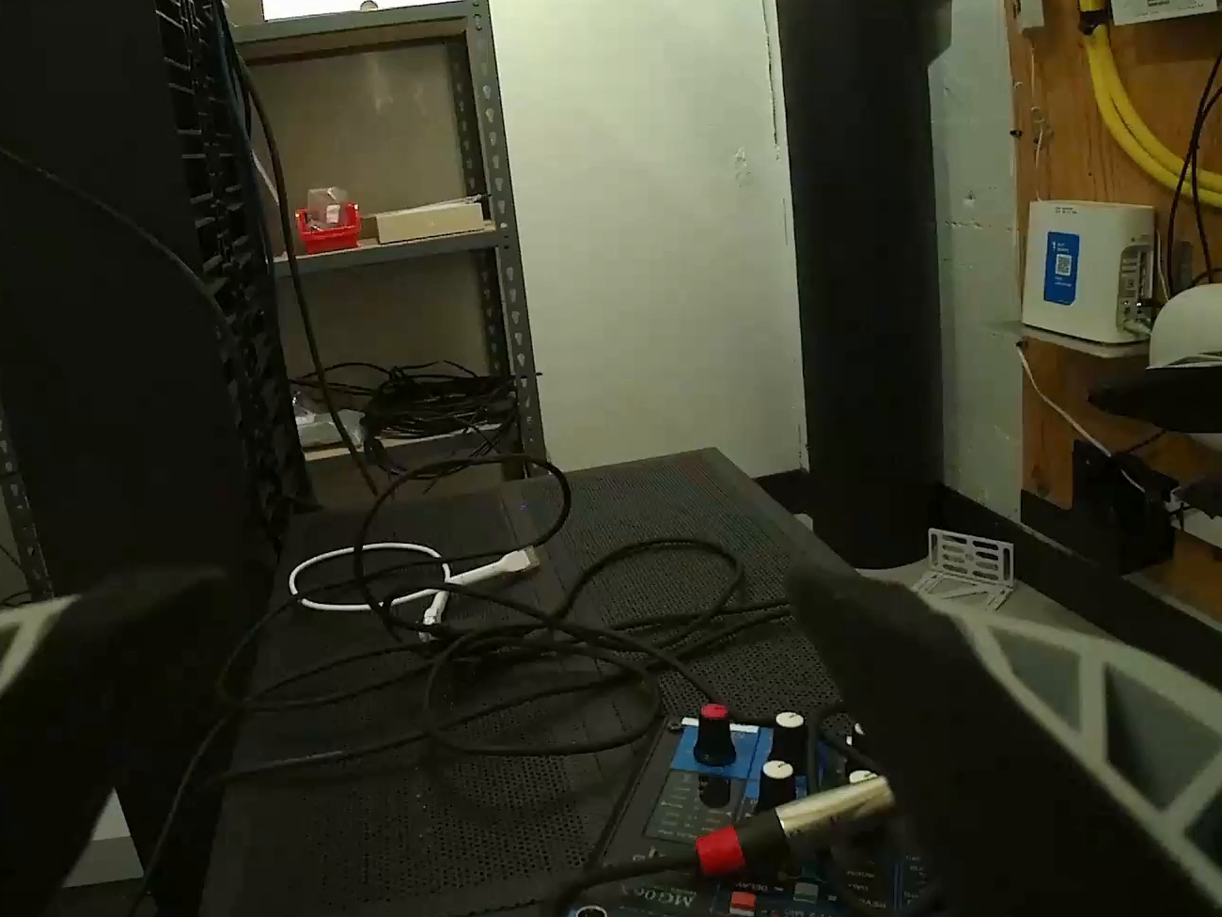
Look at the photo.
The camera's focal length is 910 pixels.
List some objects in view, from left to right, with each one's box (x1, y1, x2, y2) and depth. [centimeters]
1. gray metal shelf: [235, 0, 469, 62], 152.3 cm
2. red plastic container: [294, 201, 360, 253], 154.9 cm
3. white cardboard box: [371, 196, 488, 244], 157.4 cm

